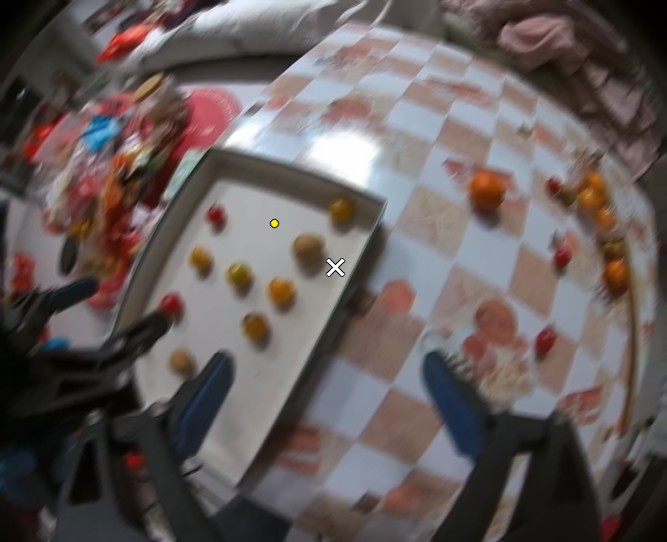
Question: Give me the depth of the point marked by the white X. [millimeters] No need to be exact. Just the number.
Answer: 231

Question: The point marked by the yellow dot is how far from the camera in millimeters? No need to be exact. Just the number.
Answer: 246

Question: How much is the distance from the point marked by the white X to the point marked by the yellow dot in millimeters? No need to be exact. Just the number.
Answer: 76

